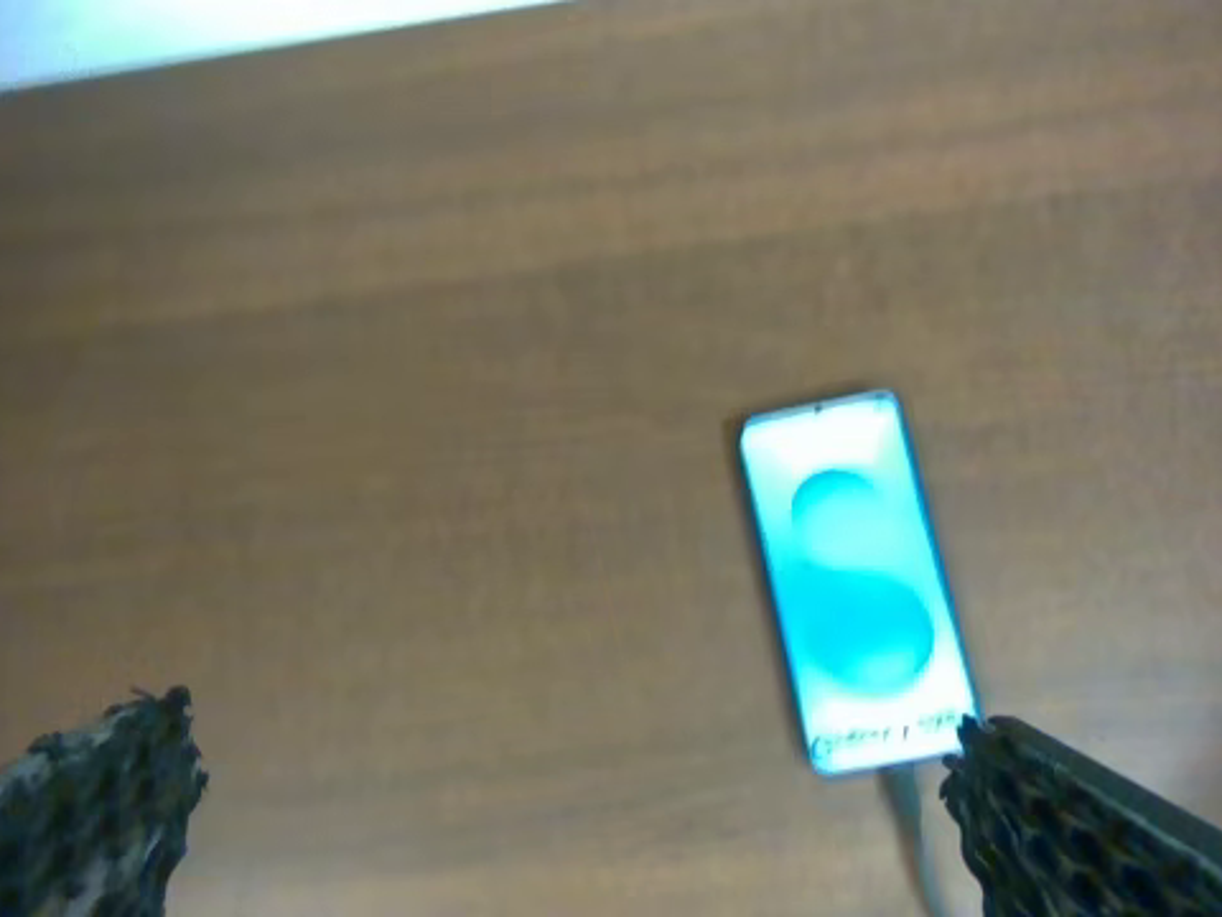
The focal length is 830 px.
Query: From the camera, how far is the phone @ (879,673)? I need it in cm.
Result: 35.8 cm
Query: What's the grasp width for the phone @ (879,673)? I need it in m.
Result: 0.075 m
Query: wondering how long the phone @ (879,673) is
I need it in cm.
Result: 16.0 cm
